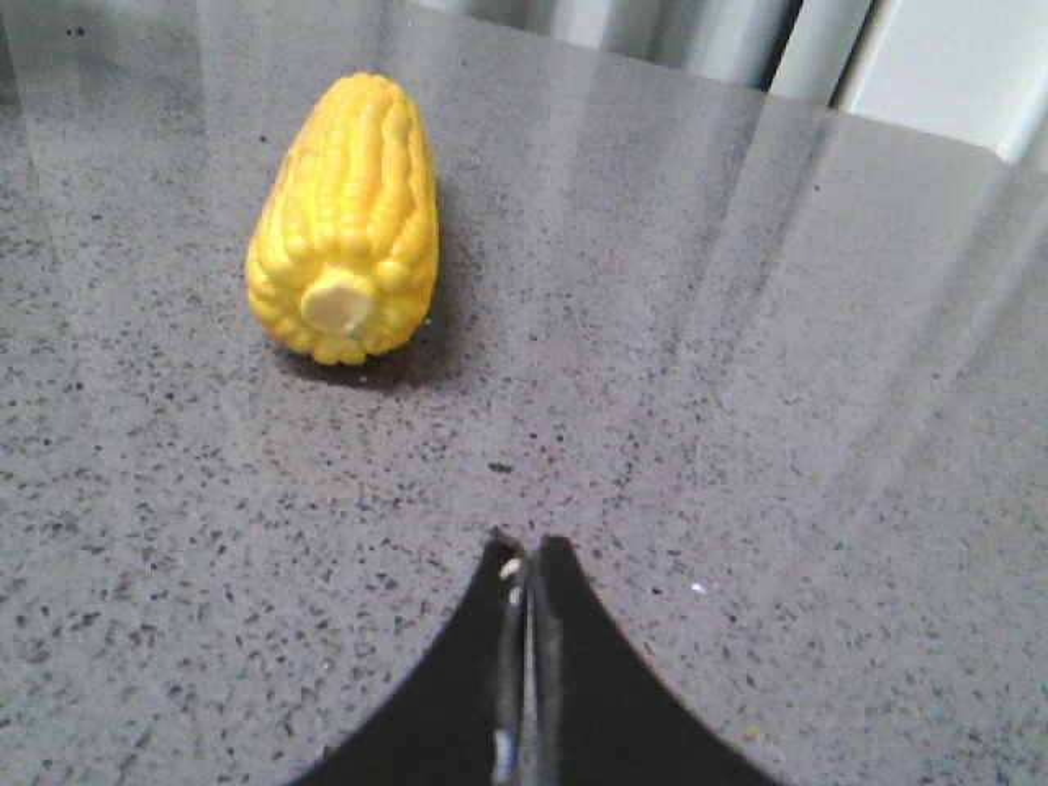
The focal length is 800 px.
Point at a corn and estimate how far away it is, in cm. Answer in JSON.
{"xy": [344, 249], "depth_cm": 20.0}
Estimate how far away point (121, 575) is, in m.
0.16
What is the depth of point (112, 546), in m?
0.16
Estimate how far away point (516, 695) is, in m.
0.08
